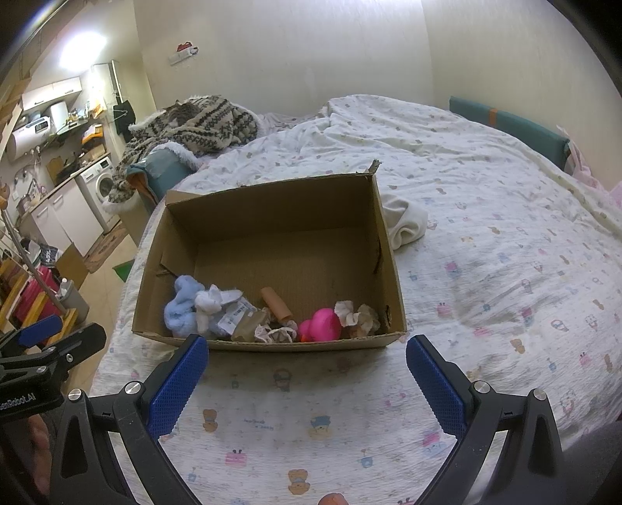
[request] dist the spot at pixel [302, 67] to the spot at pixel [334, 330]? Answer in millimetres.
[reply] 1709
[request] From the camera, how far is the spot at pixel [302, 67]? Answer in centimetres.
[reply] 118.4
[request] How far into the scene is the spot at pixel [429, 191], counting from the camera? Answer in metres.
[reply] 0.470
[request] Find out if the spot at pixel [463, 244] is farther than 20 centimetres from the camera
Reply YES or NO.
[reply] YES
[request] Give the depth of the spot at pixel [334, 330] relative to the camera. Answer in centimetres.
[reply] 26.0
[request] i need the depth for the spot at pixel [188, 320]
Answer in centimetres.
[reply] 25.8
